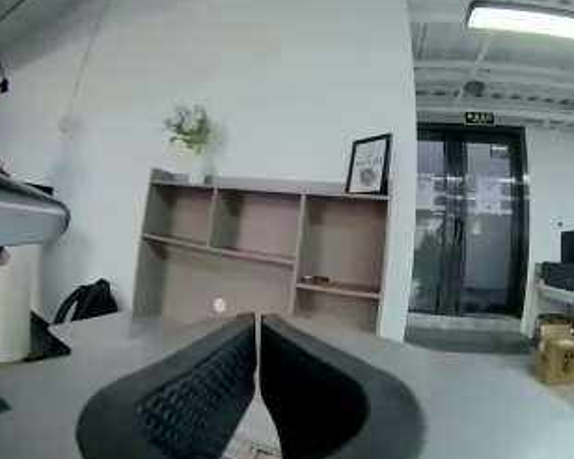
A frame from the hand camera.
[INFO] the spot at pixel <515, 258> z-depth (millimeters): 3171
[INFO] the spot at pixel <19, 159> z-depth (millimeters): 1630
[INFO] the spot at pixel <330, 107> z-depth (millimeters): 1000
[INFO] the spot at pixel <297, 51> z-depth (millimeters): 1044
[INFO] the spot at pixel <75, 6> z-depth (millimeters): 1628
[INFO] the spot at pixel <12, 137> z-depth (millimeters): 1720
